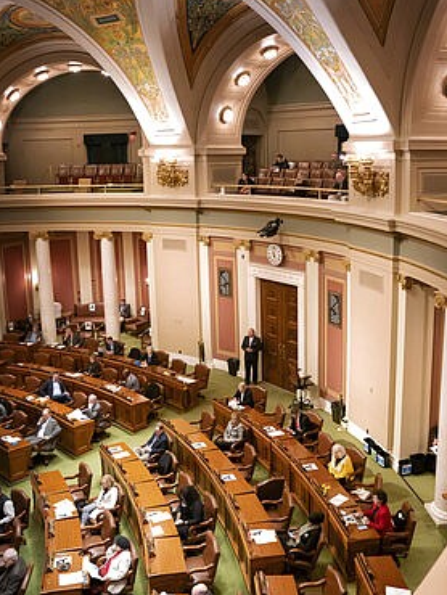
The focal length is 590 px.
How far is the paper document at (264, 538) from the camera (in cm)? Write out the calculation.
Edge pixels: (249, 538), (276, 535)
Physical span ≈ 35.3 cm
Apparent span = √((276 − 249)² + (538 − 535)²) = 27 px
Depth = focal length × physical span ÷ apparent span = 590 × 35.3 ÷ 27 = 771.4 cm
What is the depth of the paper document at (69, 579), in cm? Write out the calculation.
Edge pixels: (58, 580), (84, 577)
Physical span ≈ 31.0 cm
Apparent span = √((84 − 58)² + (580 − 577)²) = 26 px
Depth = focal length × physical span ÷ apparent span = 590 × 31.0 ÷ 26 = 703.5 cm
